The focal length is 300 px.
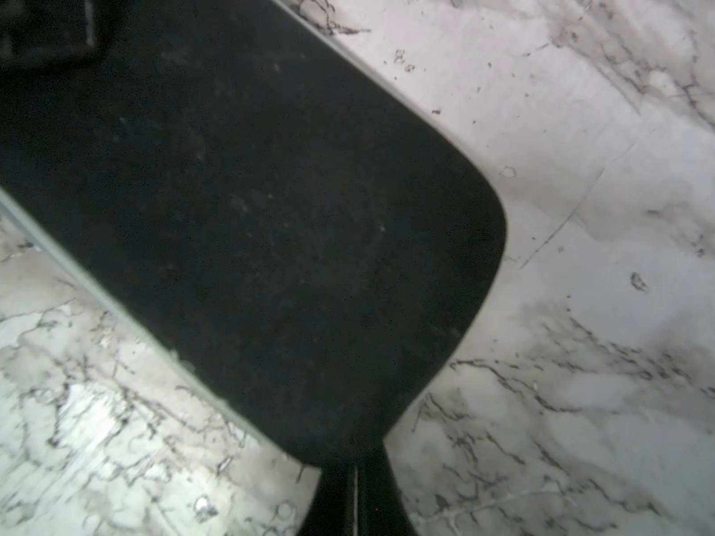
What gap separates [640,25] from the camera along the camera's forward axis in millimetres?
134

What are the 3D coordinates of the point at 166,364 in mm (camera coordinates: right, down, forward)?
(-61, 29, 97)

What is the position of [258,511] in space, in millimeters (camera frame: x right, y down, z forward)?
(-31, 71, 96)

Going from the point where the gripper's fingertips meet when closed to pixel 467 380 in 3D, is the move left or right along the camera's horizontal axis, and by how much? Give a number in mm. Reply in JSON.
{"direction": "right", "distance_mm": 38}

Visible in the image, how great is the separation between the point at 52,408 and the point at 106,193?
0.065 m

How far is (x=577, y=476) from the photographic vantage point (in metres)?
0.105

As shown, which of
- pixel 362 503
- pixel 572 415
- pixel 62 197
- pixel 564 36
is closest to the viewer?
pixel 362 503

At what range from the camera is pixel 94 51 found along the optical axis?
9.1 cm

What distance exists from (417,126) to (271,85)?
0.177 feet

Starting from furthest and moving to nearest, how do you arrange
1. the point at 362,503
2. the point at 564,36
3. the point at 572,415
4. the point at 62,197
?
1. the point at 564,36
2. the point at 572,415
3. the point at 62,197
4. the point at 362,503

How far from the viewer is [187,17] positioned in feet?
0.327

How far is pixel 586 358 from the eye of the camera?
0.111 m

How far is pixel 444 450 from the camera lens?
102mm

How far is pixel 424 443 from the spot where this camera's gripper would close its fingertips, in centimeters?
2.4

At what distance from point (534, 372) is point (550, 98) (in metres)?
0.103

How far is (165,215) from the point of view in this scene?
0.091 metres

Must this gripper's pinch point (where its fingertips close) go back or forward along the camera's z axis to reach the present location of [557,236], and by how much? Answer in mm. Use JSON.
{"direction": "forward", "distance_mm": 19}

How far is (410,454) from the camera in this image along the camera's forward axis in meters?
0.101

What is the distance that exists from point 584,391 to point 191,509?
0.136 m

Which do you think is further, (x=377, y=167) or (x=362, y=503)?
(x=377, y=167)

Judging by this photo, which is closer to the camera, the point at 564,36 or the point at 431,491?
the point at 431,491

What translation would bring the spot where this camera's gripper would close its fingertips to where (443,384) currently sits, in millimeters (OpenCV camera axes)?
(29, -11, 8)

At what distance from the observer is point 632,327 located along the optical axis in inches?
4.47

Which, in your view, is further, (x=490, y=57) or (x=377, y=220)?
(x=490, y=57)

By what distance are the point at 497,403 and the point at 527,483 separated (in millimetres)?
26

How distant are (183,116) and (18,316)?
0.261 ft

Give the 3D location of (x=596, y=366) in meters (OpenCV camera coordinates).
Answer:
(0.087, 0.033, 0.111)
